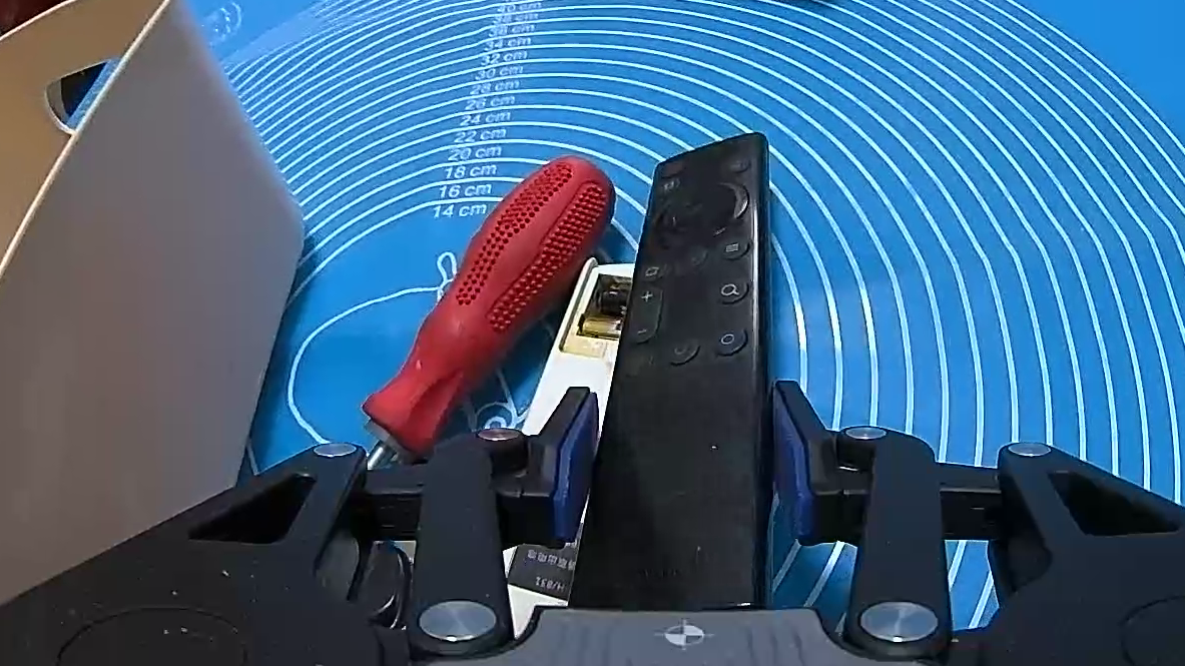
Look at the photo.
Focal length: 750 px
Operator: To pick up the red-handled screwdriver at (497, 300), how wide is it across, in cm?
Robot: Something like 2.6 centimeters.
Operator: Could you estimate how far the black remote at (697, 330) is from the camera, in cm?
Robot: The camera is 15.5 centimeters from the black remote at (697, 330).
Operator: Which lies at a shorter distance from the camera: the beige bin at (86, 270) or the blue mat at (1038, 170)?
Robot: It looks like the beige bin is nearer.
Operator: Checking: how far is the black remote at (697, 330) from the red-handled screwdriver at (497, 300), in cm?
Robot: They're about 7.2 centimeters apart.
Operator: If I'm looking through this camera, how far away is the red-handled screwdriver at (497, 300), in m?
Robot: Maybe 0.202 meters.
